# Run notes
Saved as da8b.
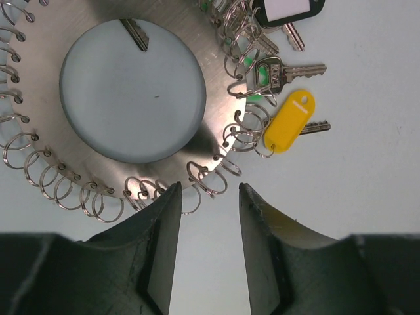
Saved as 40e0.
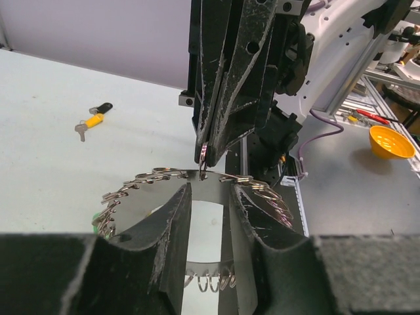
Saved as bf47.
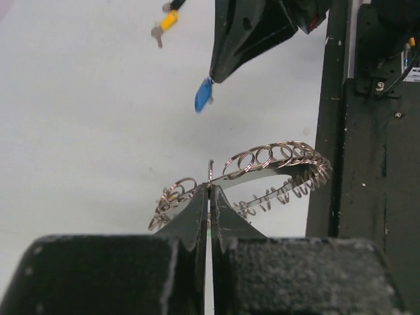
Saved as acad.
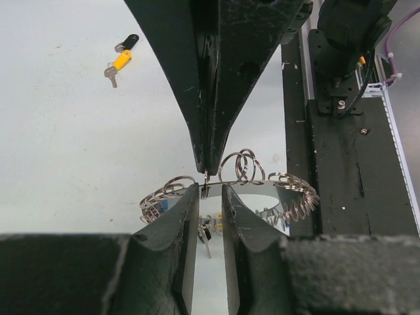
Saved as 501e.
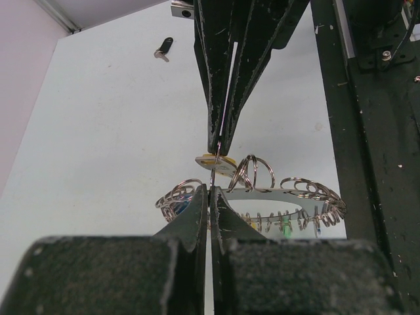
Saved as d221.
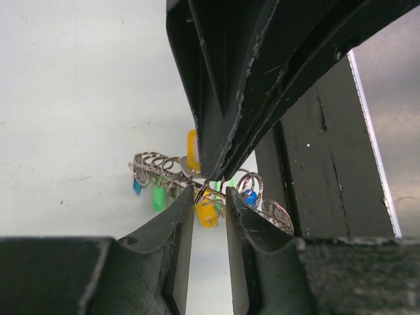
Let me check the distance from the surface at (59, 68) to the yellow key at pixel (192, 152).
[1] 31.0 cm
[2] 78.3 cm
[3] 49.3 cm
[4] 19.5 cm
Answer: [1]
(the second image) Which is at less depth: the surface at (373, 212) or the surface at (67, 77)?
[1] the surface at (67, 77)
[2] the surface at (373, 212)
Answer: [2]
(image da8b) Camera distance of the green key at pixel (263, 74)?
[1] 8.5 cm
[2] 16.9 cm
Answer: [2]
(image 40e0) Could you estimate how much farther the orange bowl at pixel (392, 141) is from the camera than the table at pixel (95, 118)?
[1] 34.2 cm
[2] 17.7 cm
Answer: [2]
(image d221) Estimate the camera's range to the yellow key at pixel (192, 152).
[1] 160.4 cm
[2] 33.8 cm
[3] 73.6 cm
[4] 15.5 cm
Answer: [4]
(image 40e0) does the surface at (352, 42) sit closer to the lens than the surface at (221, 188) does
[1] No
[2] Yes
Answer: [1]
